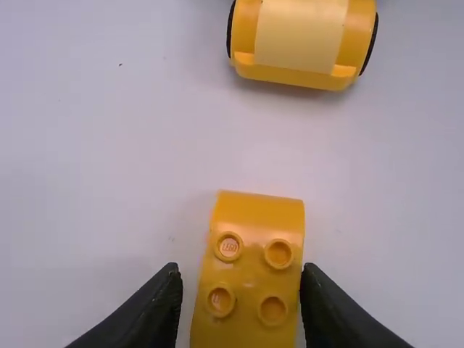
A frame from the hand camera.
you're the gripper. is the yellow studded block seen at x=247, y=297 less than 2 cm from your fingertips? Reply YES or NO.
YES
